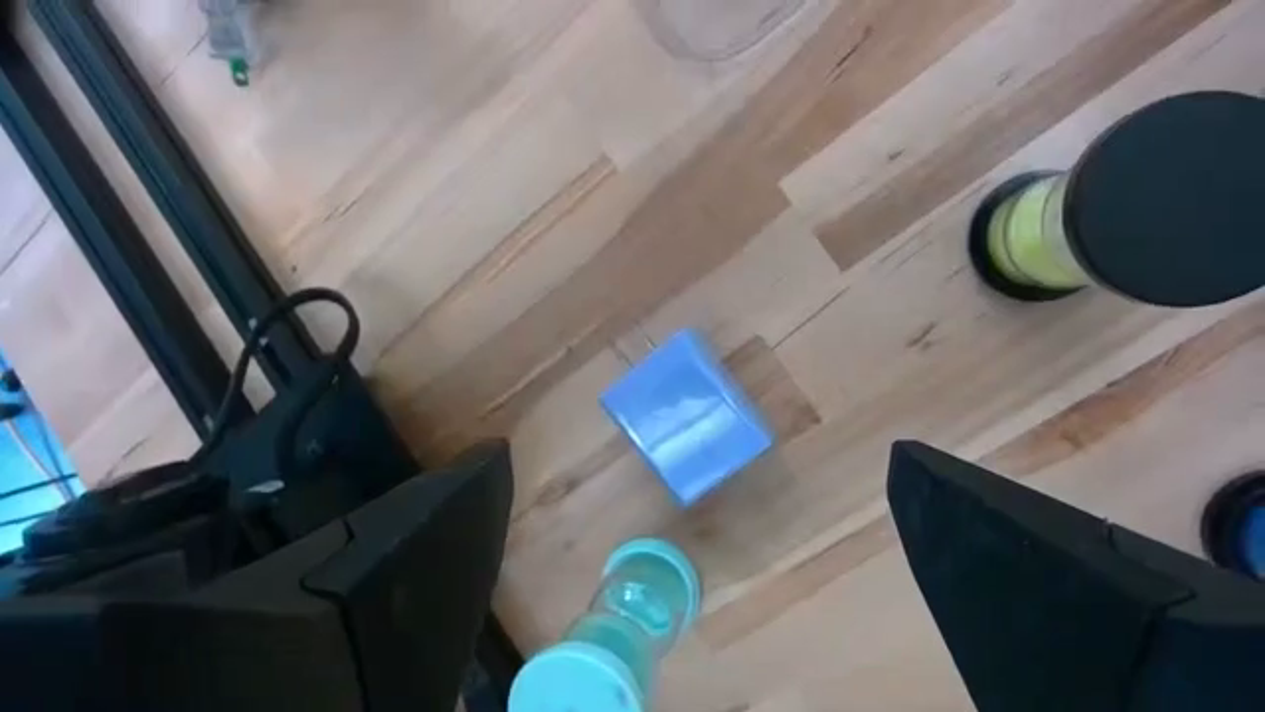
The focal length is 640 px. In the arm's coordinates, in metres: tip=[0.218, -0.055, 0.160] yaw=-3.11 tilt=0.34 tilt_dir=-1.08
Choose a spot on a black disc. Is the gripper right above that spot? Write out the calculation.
Black disc: pixel (1167, 188)
Spot straight below the gripper: (721, 395)
Offset right in the picture ≈ 0.100 m
Offset up in the picture ≈ 0.055 m
Picture right, in the arm's axes = (cos(yaw), sin(yaw)) = (cos(-3.11), sin(-3.11)) = (-1.000, -0.032)
Picture up, in the arm's axes = (-sin(yaw), cos(yaw)) = (0.032, -1.000)
Move = offset right × picture right + offset up × picture up = 0.100 × (-1.000, -0.032) + 0.055 × (0.032, -1.000) = (-0.098, -0.058) m
Goal = tip + move = (0.218, -0.055) + (-0.098, -0.058) = (0.120, -0.113) m
Distance to move = √((-0.098)² + (-0.058)²) = 0.114 m
Lined up (within 0.02 m)? 0.114 ≥ 0.02, so no
